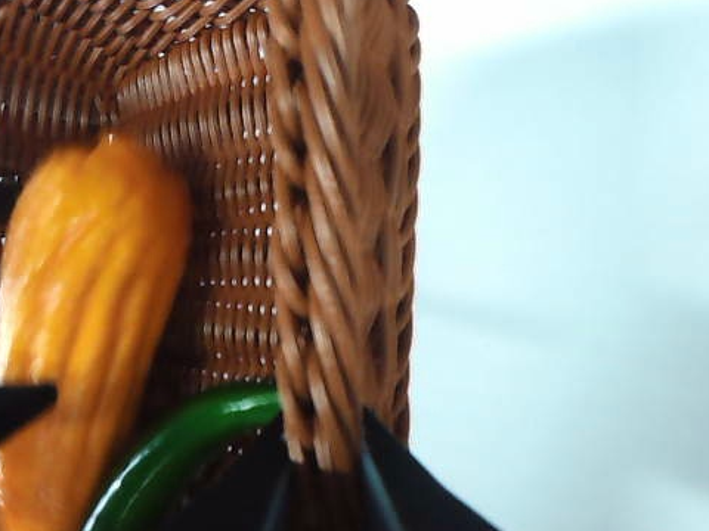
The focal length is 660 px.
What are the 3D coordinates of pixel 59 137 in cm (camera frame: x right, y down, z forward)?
(-11.0, -4.8, 24.7)

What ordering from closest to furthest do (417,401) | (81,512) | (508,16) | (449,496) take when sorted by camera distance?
1. (449,496)
2. (81,512)
3. (417,401)
4. (508,16)

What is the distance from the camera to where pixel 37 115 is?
0.794 feet

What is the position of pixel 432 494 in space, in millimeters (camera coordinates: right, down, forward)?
(11, 33, 94)

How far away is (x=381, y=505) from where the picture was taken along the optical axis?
9.4 centimetres

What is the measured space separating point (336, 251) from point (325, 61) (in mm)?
30

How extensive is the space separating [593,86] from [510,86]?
0.043 metres

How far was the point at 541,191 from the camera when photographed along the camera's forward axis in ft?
1.059

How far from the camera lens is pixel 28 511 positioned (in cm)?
17.9

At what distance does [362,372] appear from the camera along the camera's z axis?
0.365 ft

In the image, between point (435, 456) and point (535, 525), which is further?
point (435, 456)

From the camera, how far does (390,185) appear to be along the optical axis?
5.11 inches

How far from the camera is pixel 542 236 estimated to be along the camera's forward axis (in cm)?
31.5

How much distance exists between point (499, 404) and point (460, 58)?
0.193 m

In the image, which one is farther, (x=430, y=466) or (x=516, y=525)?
(x=430, y=466)

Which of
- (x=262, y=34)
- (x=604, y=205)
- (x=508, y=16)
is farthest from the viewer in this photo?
(x=508, y=16)

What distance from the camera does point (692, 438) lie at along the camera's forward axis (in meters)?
0.254

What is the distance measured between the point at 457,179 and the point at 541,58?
2.84 inches

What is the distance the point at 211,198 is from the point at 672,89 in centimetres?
21.0

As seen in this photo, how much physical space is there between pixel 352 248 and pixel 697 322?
0.686ft

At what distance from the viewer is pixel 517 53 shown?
1.169ft

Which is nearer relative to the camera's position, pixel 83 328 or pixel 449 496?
pixel 449 496

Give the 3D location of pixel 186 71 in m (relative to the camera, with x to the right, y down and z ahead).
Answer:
(-0.057, -0.066, 0.228)
